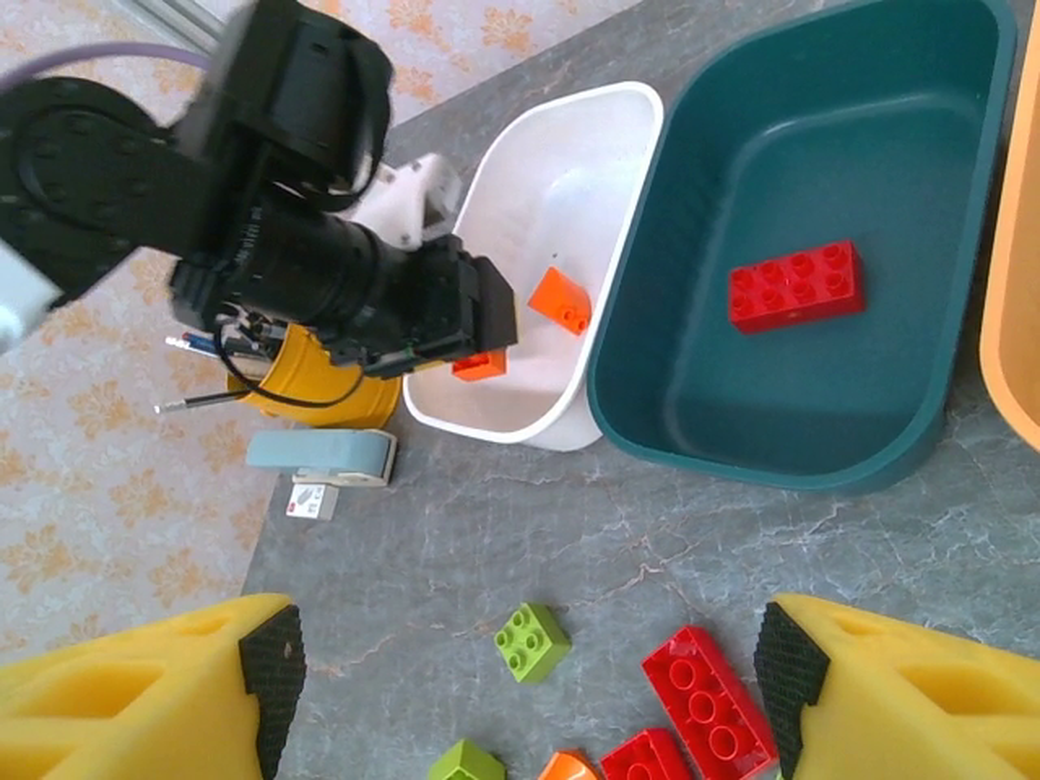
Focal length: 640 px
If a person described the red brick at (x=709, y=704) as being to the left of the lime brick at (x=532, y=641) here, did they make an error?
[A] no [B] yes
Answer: B
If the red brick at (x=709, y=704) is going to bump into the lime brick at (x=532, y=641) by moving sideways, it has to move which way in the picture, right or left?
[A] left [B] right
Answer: A
